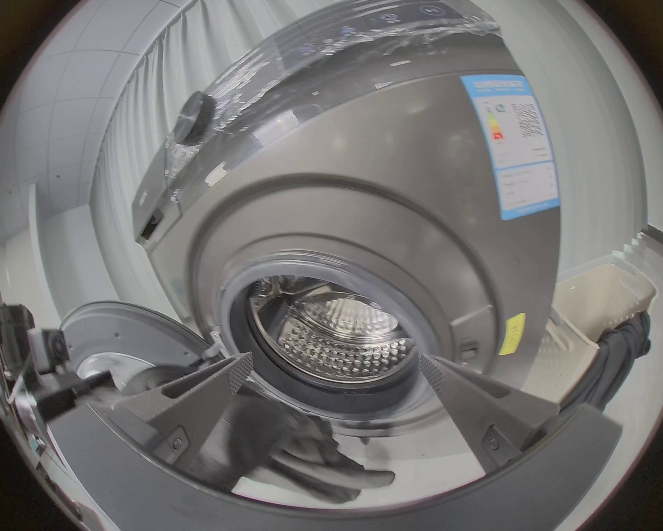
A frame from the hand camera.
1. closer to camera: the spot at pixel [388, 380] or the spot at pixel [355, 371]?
Should be the spot at pixel [388, 380].
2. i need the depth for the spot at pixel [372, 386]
Looks like 30.0cm.
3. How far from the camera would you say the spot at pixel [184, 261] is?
Roughly 22.0cm from the viewpoint.
